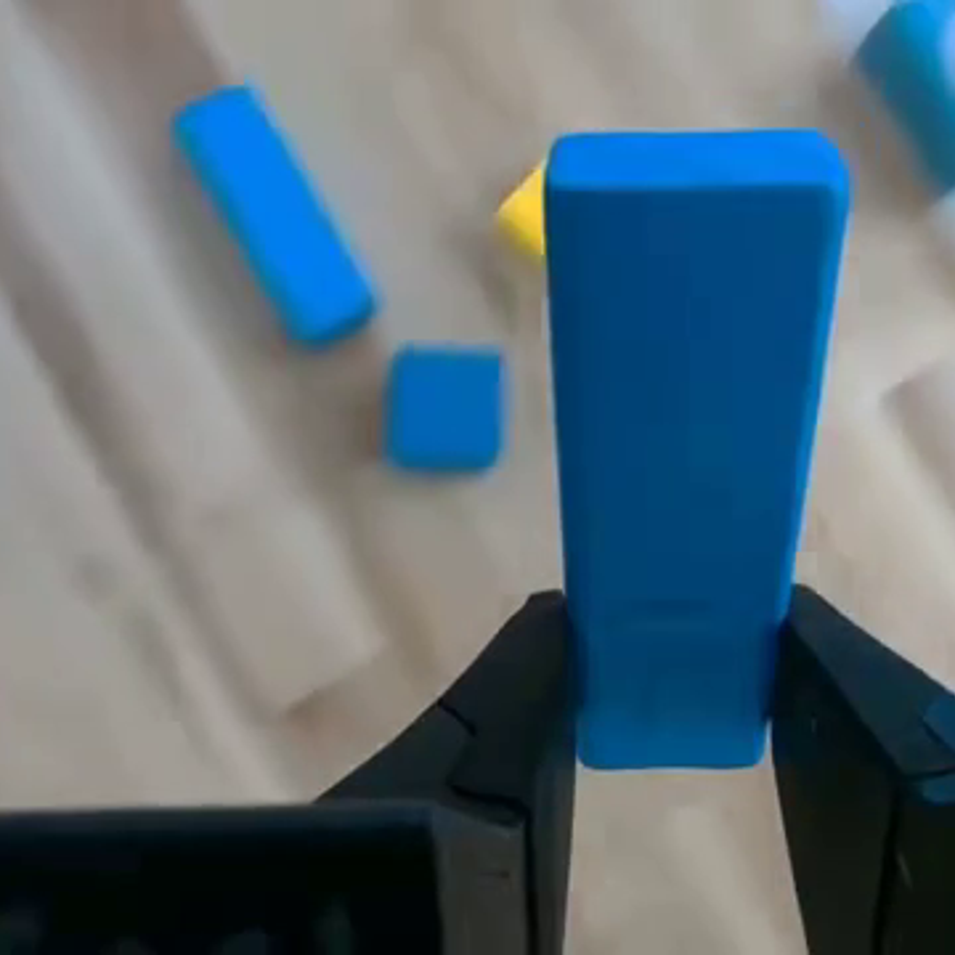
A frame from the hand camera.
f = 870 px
Would a finger opening of 0.5 inches be too small for the plain block at (446, 375)? Yes or no?
yes
Can you tell whether the plain block at (446, 375) is farther from the camera or closer to it than the blue bar block at (696, 216)?
farther
From the camera's view, to reach the plain block at (446, 375), which way must the blue bar block at (696, 216) travel horizontally?
left
Is the blue bar block at (696, 216) too wide to go between the gripper's fingers at their full opening of 2 inches? Yes or no?
no
